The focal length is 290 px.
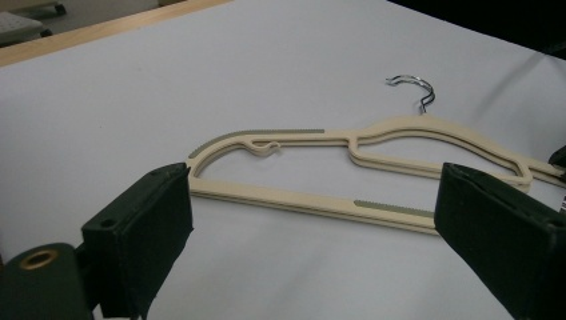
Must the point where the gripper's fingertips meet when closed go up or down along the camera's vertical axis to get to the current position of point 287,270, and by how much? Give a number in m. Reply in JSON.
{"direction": "down", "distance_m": 0.064}

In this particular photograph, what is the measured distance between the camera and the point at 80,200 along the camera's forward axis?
8.34 inches

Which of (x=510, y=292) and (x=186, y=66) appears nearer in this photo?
(x=510, y=292)

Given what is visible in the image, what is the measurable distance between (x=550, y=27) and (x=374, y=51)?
333 millimetres

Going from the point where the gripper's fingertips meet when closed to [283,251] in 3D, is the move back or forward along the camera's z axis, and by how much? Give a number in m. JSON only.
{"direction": "forward", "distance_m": 0.082}

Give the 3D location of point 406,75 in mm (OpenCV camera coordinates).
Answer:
(152, -105, 356)

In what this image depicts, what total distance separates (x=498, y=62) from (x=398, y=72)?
15.4 cm

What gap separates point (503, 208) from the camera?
2.70 inches

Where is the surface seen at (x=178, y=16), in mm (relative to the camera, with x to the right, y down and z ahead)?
(-156, -214, 428)

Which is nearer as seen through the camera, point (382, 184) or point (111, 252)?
point (111, 252)

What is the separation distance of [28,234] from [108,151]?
0.081 m

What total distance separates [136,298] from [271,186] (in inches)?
6.62

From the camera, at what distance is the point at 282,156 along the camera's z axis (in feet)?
0.831

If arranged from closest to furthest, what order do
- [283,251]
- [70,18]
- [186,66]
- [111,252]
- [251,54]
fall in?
[111,252]
[283,251]
[186,66]
[251,54]
[70,18]

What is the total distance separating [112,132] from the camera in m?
0.261

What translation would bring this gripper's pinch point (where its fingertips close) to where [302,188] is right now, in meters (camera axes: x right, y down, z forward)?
(0.006, 0.015, 0.118)

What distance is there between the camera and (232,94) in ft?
1.017

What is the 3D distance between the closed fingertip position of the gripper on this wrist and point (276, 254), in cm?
9.8

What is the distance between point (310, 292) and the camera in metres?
0.178

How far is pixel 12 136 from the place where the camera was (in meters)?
0.251

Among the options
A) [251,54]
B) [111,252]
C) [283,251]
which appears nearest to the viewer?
[111,252]

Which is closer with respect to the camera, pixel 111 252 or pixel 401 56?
pixel 111 252

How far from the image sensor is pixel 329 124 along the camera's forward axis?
0.285 metres

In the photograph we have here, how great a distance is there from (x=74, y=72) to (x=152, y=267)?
1.123 ft

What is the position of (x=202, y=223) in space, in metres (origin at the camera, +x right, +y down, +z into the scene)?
(-0.058, 0.045, 0.206)

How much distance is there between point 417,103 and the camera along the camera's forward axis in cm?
31.8

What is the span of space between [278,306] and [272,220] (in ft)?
0.190
